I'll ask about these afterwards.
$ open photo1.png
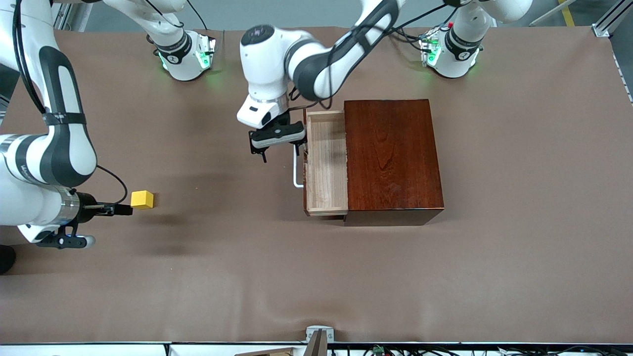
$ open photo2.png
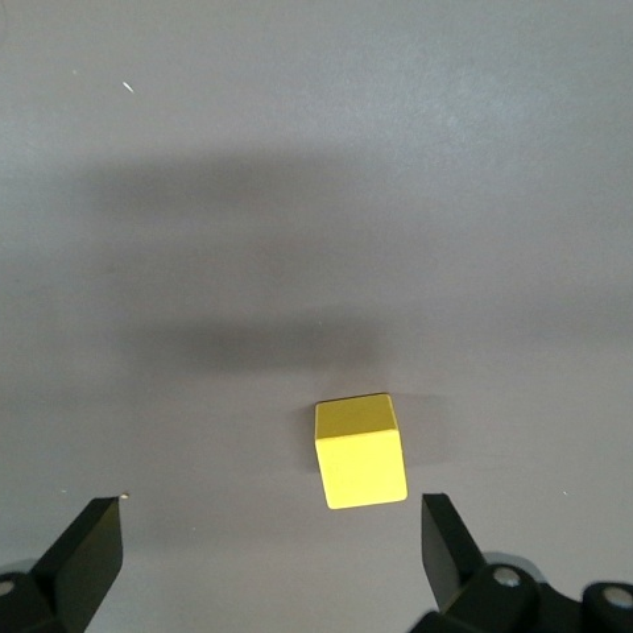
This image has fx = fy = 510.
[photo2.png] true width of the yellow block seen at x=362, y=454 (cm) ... 5
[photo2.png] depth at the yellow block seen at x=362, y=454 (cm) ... 30
